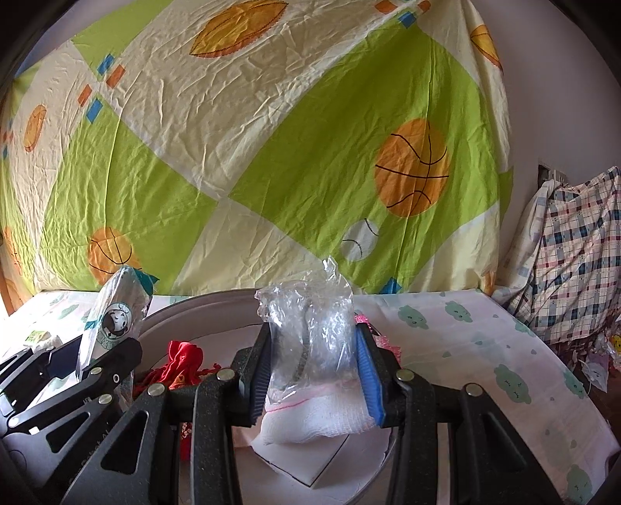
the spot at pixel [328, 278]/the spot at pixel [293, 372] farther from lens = the spot at pixel [328, 278]
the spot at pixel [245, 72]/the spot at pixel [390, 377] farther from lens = the spot at pixel [245, 72]
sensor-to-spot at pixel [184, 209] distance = 31.8 cm
